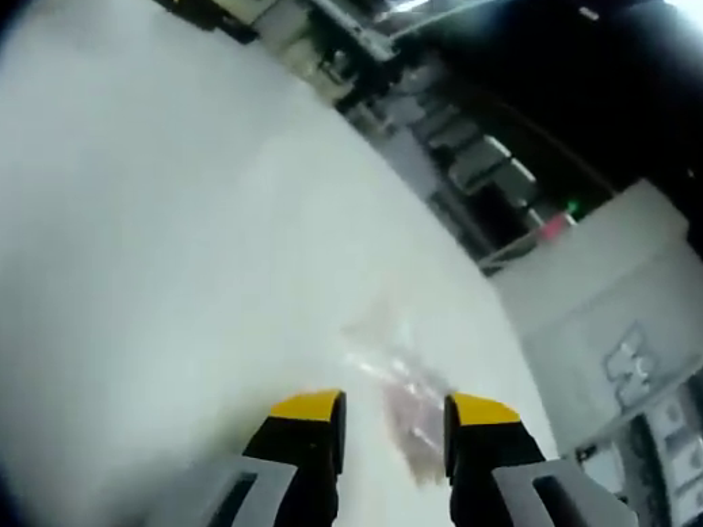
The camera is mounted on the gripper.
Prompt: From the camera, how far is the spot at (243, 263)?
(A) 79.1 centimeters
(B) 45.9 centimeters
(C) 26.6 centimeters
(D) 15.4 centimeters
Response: (D)

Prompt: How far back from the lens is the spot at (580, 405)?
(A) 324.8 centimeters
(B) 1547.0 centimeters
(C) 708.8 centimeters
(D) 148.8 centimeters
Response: (D)

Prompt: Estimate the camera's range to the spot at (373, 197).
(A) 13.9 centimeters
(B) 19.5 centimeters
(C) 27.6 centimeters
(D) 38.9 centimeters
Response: (D)

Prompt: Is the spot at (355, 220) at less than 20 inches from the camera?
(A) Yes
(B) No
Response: (A)

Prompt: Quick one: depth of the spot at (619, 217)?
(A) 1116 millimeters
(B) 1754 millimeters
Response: (B)

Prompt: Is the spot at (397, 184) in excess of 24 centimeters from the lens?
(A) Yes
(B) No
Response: (A)

